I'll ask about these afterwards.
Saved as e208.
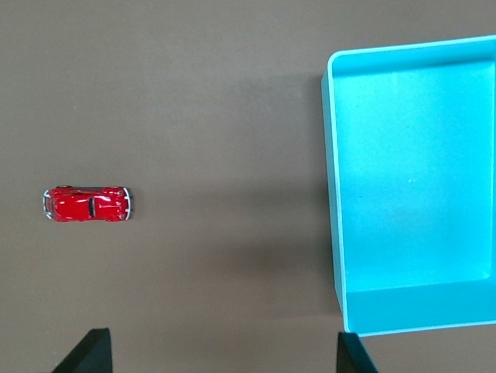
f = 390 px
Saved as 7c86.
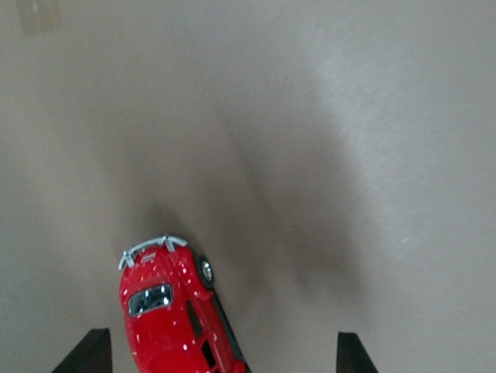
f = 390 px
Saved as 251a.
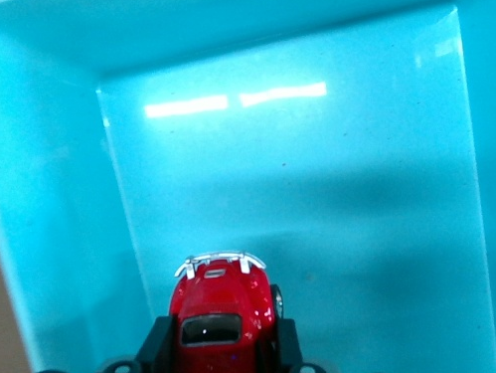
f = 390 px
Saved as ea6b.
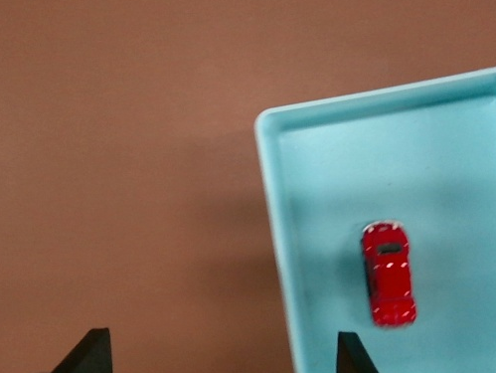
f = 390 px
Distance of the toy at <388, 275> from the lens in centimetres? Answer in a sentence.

The depth is 36.3 cm.

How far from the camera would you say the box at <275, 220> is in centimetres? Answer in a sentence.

The camera is 32.0 cm from the box at <275, 220>.

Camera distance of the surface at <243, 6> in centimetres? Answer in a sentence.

The depth is 40.4 cm.

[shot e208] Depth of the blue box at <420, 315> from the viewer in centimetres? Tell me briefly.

45.8 cm.

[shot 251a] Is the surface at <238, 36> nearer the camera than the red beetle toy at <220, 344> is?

No

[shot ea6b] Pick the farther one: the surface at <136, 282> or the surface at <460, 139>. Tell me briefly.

Probably the surface at <136, 282>.

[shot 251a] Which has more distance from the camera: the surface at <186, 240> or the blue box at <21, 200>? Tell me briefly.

The surface at <186, 240>, I'd say.

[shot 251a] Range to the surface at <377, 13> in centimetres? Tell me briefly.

Approximately 21.4 cm.

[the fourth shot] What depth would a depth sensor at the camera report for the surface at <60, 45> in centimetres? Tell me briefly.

43.6 cm from the camera.

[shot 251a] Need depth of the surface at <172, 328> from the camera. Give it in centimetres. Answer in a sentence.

That's 14.9 cm.

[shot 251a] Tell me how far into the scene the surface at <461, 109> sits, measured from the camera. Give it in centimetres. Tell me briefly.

22.4 cm or so.

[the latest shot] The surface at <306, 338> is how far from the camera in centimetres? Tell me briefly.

39.5 cm from the camera.

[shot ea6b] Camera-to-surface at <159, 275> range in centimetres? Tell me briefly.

Roughly 44.3 cm.

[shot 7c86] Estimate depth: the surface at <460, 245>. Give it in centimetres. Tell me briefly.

About 19.3 cm.

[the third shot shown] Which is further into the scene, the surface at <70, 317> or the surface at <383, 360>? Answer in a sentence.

The surface at <383, 360>, it's more distant.

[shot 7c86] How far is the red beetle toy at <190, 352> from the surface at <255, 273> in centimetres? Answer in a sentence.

It comes to 5.3 cm.

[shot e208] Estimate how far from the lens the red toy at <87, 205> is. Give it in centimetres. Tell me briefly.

48.7 cm.

